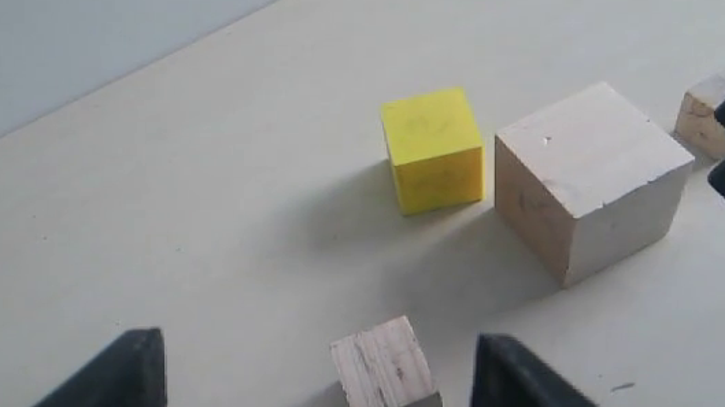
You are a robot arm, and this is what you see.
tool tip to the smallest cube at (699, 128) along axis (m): 0.357
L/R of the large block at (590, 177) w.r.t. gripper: right
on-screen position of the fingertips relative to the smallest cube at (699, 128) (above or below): below
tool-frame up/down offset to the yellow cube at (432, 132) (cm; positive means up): -4.6
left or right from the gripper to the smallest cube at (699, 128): right
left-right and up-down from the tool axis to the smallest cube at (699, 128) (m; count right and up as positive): (0.262, -0.046)
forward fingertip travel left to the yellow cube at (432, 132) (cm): 34.8
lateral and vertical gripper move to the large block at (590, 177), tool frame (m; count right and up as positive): (0.155, -0.052)
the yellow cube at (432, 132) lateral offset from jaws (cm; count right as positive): 7.7
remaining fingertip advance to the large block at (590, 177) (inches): 10.6
